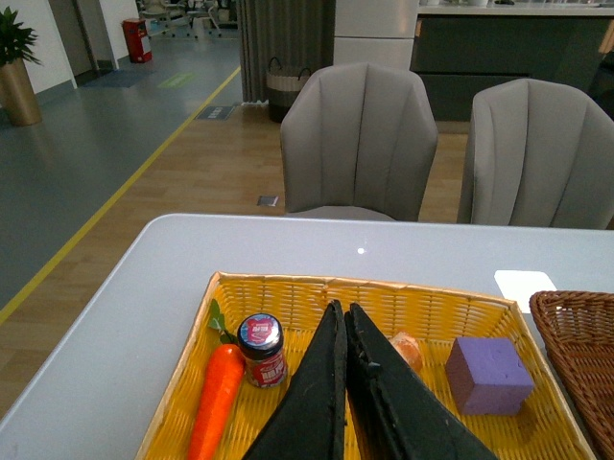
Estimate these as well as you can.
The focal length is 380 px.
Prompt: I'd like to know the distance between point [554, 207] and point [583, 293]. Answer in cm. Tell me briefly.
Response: Somewhere around 61.2 cm.

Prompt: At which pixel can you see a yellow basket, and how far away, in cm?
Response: [384, 292], 47.4 cm

